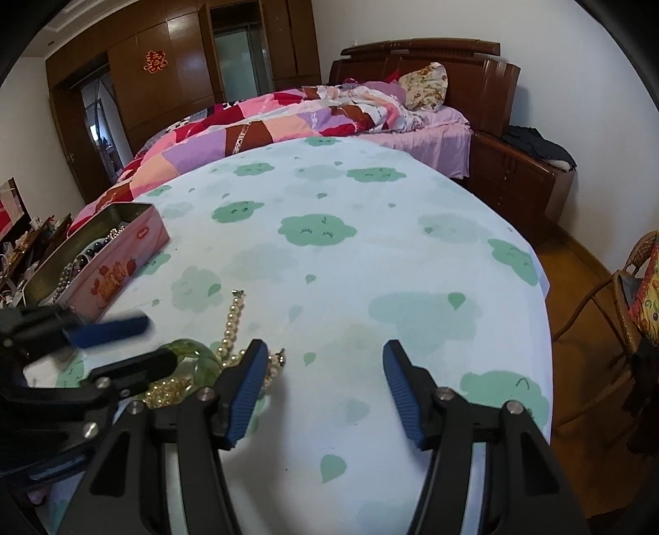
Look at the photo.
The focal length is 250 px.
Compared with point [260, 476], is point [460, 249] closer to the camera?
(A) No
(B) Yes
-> A
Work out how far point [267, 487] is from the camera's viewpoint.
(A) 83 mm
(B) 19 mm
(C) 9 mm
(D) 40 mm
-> A
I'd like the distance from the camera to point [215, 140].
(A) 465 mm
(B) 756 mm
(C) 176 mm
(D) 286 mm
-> B
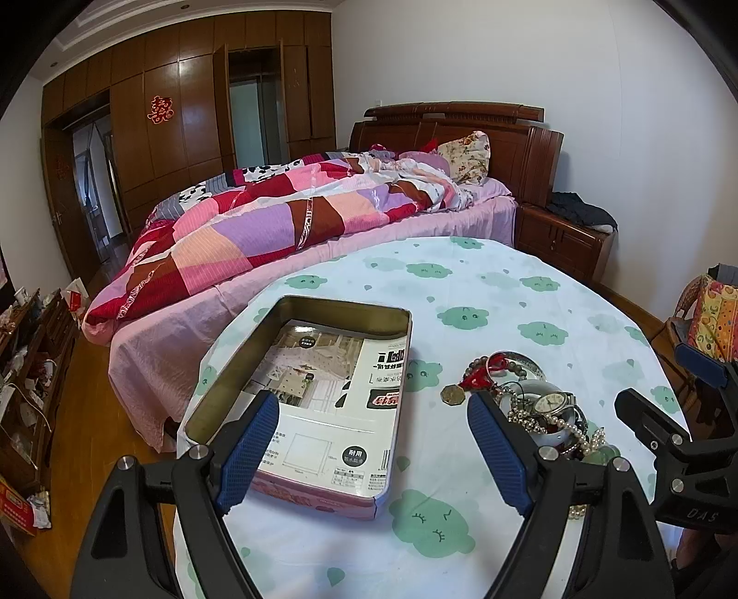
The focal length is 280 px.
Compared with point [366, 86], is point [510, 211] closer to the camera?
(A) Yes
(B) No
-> A
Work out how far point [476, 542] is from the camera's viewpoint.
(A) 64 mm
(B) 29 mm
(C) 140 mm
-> C
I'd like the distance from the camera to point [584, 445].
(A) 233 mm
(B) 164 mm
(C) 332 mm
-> B
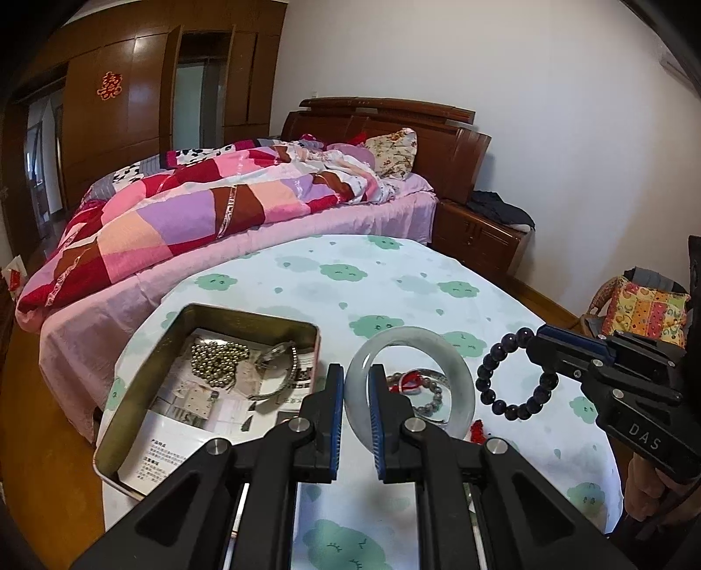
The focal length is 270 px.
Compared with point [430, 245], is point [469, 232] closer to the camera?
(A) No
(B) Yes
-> B
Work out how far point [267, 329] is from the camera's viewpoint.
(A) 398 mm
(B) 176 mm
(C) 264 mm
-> C
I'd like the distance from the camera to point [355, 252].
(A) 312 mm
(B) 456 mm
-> B
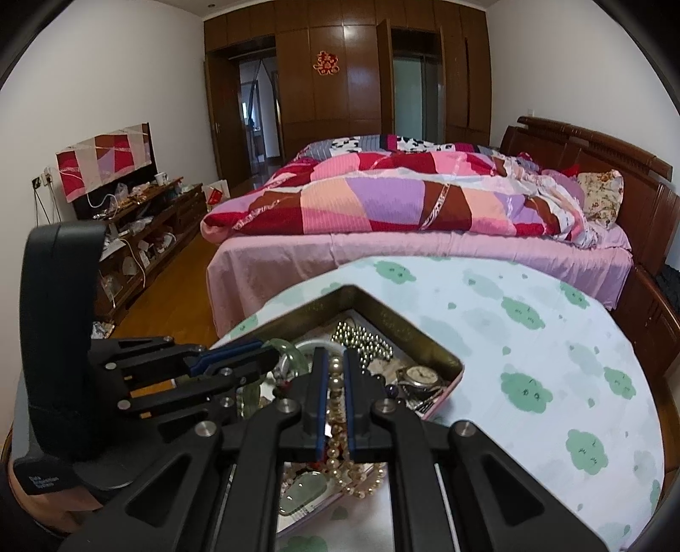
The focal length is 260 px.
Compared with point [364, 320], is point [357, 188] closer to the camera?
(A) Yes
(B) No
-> B
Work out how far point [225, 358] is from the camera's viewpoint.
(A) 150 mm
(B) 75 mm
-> A
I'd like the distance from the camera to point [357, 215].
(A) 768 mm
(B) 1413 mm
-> A
